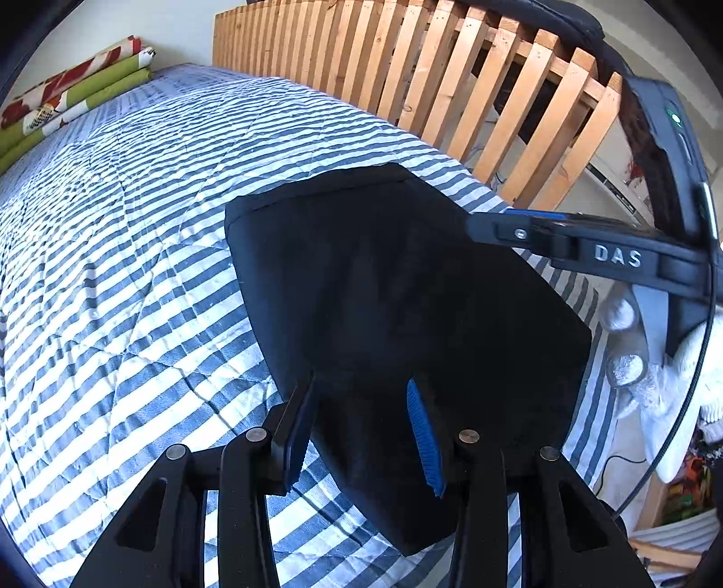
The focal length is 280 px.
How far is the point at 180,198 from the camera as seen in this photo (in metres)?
0.211

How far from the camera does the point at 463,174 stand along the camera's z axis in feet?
1.112

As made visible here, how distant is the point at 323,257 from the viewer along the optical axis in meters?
0.170

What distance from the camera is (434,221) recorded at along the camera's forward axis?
0.689 feet

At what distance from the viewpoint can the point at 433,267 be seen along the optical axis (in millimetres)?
186

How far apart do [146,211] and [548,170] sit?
1.564 ft

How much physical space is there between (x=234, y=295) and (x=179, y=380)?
2.63 inches

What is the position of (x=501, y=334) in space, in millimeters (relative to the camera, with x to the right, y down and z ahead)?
(95, 18, 175)

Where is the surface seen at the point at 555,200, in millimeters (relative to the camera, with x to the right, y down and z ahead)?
(261, -147, 292)

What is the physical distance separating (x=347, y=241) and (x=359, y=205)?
1.53 inches

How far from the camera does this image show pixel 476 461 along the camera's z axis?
63mm

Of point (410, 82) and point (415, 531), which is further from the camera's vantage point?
point (410, 82)

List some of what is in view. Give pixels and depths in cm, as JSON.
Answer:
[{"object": "wooden slatted rail", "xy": [452, 76], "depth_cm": 29.6}, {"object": "folded black pants", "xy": [397, 324], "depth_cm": 16.1}, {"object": "blue-and-white striped quilt", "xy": [135, 253], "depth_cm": 17.0}]

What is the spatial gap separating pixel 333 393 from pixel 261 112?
0.442m

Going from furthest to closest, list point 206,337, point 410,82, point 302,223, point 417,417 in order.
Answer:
point 410,82
point 302,223
point 206,337
point 417,417

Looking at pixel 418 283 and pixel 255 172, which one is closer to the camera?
pixel 418 283

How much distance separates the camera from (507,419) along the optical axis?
0.490ft

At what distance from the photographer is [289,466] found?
68mm
